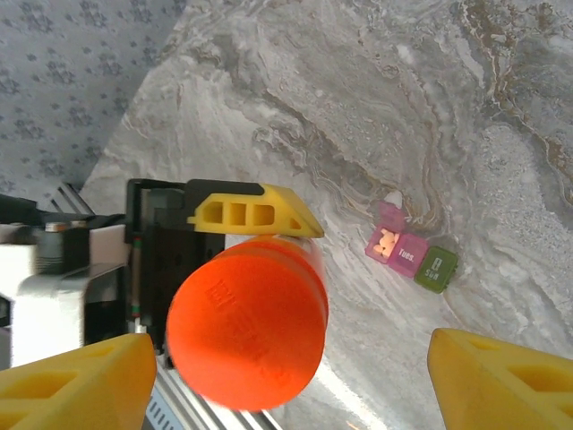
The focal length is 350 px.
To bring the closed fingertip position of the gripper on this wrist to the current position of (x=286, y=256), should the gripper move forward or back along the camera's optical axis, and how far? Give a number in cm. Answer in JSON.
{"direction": "forward", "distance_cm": 2.5}

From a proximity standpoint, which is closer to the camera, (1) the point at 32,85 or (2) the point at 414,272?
(2) the point at 414,272

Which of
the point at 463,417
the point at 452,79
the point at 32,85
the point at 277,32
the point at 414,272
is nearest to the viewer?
the point at 463,417

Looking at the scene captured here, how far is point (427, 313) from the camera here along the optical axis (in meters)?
0.35

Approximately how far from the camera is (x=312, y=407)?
0.39 meters

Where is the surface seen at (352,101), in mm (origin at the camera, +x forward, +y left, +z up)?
(441, -81, 144)

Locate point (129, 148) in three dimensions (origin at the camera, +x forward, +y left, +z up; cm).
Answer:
(63.2, 28.8, 12.2)

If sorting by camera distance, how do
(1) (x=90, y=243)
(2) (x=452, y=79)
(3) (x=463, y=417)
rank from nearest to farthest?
(3) (x=463, y=417)
(1) (x=90, y=243)
(2) (x=452, y=79)

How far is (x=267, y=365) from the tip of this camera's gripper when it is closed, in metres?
0.02

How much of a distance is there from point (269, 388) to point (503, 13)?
0.45 metres

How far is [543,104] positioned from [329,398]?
1.233 ft

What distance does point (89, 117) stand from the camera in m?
0.69

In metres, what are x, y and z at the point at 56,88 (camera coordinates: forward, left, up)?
(0.619, 0.413, 0.227)

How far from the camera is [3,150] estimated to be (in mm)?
610

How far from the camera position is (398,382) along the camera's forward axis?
1.160 ft

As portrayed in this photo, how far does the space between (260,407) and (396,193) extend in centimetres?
32.4

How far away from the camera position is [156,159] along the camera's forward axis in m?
0.59

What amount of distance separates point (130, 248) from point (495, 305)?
322 millimetres

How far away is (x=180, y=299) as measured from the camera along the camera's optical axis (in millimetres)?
110

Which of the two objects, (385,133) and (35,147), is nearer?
(385,133)

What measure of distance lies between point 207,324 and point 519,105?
385 millimetres

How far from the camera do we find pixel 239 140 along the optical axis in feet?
1.69

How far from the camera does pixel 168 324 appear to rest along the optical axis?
11.1 centimetres

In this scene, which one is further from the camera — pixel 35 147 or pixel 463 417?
pixel 35 147

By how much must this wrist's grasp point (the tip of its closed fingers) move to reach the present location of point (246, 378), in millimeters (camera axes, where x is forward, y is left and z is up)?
(15, 14, -15)

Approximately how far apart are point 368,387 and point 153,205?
12.08 inches

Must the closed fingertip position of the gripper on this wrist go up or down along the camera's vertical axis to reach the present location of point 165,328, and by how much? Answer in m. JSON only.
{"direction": "down", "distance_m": 0.025}
